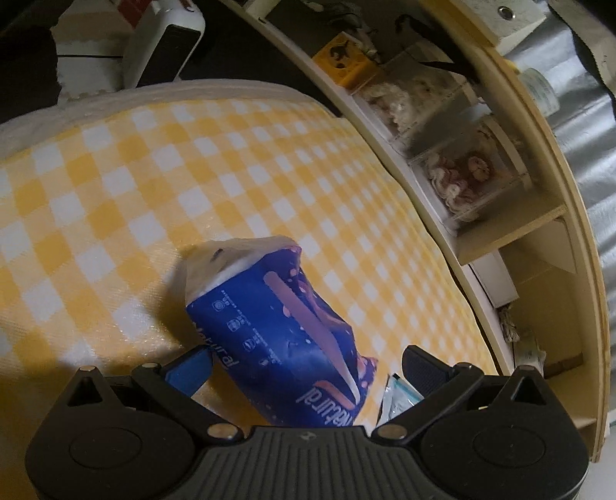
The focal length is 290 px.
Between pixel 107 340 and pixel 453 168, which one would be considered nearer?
pixel 107 340

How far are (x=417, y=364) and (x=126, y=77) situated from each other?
666 mm

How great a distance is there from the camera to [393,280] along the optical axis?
1.110ft

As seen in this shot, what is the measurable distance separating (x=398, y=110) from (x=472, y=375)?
0.541 m

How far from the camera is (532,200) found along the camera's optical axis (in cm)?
41.5

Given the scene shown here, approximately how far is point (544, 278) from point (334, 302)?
0.735m

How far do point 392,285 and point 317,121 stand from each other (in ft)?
0.816

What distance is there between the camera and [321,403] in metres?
0.130

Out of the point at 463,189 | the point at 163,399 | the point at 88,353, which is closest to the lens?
the point at 163,399

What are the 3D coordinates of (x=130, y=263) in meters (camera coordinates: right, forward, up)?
(-0.102, 0.143, 0.010)

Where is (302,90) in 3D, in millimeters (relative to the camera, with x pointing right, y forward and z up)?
(-9, 464, 365)

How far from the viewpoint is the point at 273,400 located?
0.425 feet

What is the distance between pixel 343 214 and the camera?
31.2cm

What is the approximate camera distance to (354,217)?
32.6 centimetres

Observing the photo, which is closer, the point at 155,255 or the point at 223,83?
the point at 155,255

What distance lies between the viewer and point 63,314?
108 mm

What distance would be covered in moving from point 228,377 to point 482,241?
1.667ft

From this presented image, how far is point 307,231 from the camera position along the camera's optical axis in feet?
0.851

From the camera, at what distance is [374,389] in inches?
10.00

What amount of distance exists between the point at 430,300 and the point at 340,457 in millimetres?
385

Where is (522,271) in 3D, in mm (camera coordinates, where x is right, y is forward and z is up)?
(548, 582, 23)

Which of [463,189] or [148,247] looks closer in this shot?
[148,247]

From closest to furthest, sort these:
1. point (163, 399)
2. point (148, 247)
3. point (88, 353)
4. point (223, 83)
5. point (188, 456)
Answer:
point (188, 456)
point (163, 399)
point (88, 353)
point (148, 247)
point (223, 83)
